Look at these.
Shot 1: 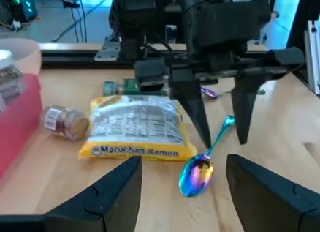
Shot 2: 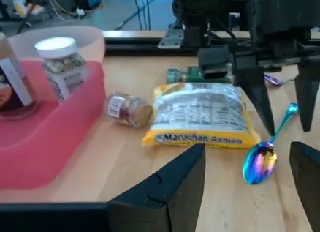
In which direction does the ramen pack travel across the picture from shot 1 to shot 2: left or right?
right
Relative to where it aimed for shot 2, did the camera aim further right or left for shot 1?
right
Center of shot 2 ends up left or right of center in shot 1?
left
